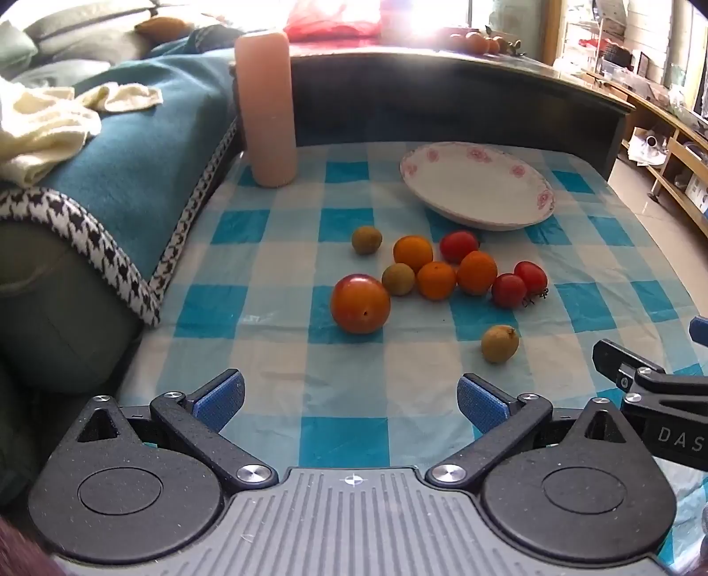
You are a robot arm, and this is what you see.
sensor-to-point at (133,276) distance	8 in.
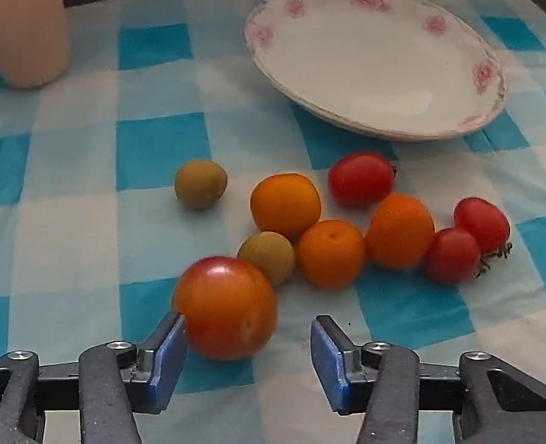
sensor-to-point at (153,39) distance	13 in.
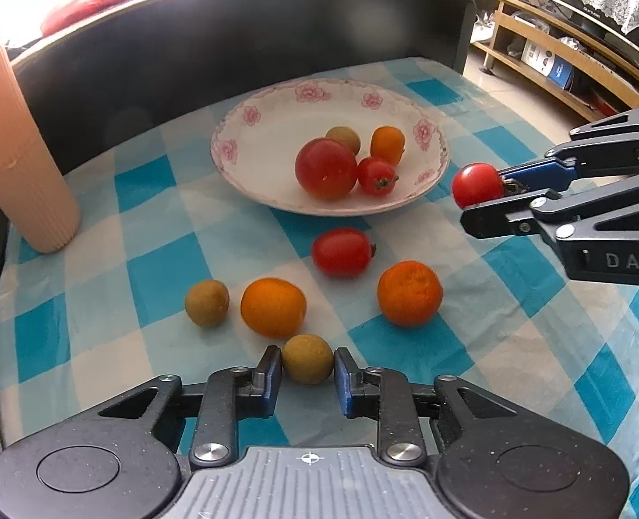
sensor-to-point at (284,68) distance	13 in.
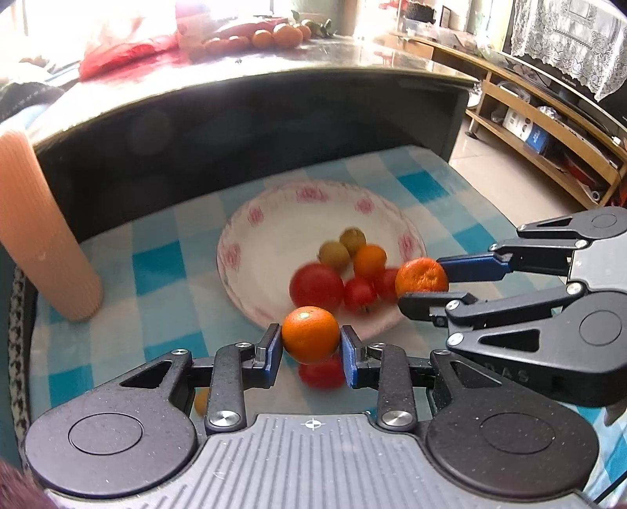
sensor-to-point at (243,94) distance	10 in.
